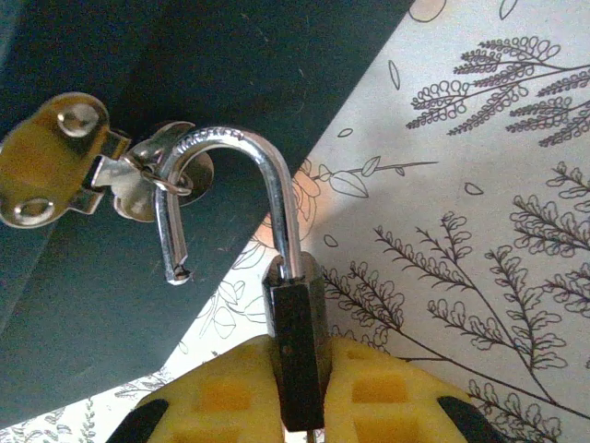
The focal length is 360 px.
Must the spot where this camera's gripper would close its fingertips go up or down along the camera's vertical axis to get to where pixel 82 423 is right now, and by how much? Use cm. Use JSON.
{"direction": "down", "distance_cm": 4.8}

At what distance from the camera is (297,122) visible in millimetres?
94

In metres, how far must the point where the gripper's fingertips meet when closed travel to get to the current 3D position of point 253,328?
0.023

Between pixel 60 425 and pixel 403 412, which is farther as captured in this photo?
pixel 60 425

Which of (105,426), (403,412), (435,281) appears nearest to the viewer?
(403,412)

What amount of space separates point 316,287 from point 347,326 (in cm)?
2.5

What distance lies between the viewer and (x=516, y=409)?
76 mm

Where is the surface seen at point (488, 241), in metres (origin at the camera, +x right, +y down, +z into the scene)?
(0.043, 0.005, 0.081)

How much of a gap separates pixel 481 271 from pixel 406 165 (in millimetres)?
31

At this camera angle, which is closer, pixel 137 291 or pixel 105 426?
pixel 137 291

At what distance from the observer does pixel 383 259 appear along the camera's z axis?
92mm

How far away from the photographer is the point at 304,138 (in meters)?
0.099

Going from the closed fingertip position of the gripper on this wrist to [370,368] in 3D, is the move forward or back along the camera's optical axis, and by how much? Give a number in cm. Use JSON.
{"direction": "back", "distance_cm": 1.9}

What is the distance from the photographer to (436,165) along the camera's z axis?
8.7cm

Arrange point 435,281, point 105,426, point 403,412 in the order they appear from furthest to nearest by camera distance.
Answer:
point 105,426 → point 435,281 → point 403,412

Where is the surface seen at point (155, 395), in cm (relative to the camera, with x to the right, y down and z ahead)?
(-2.6, 3.2, 6.6)

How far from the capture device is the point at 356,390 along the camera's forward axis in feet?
0.224

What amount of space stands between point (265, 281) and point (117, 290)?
0.041 m

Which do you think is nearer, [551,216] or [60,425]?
[551,216]

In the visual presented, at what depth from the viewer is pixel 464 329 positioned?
8.2 cm

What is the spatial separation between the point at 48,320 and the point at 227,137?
6.0cm

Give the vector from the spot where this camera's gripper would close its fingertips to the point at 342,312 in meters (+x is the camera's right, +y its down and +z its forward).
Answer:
(0.011, -0.011, 0.003)

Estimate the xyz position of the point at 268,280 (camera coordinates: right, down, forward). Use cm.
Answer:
(-0.6, 1.3, 7.7)

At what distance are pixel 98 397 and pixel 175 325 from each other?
0.062 m

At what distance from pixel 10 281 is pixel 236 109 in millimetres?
57

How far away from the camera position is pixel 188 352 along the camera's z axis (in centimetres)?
12.2

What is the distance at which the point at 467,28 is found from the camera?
8.6 centimetres
